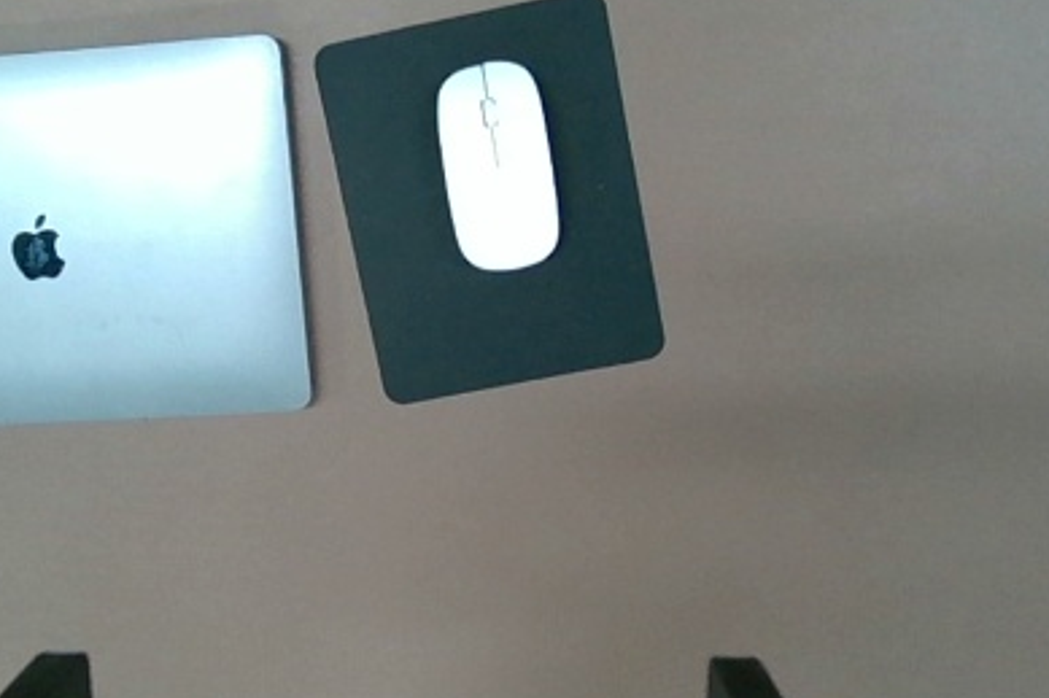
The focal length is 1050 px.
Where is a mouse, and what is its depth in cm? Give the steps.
Position in the image: (500, 165)
Edge pixels: (482, 65), (514, 270)
Size in the image = √((514 − 482)² + (270 − 65)²) = 207 px
Physical size ≈ 11.3 cm
Distance = focal length × physical size ÷ size in the image = 1050 × 11.3 ÷ 207 = 57.3 cm
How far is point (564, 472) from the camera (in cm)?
61.2
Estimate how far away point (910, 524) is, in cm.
60.8
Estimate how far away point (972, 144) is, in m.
0.574
